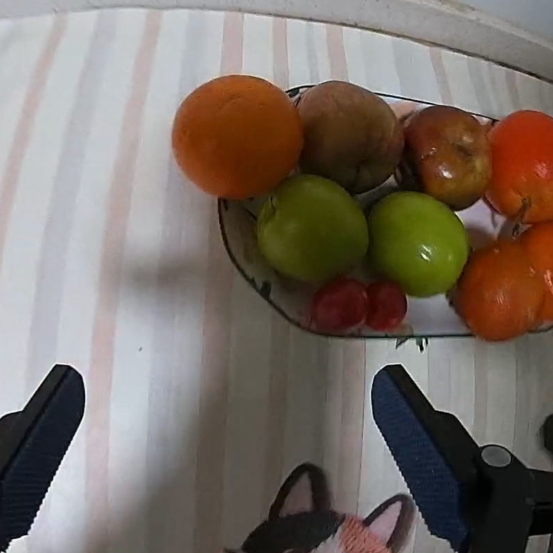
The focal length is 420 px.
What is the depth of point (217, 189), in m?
0.19
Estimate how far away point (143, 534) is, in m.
0.20
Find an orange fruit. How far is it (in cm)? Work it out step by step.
Position in the image: (236, 128)
Edges: (172, 149), (300, 123)
Apparent size = √((300 - 172)² + (149 - 123)²) = 131 px
True size ≈ 6.0 cm
Distance = focal length · true size / apparent size = 420 · 6.0 / 131 = 19.2 cm
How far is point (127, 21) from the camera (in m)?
0.28
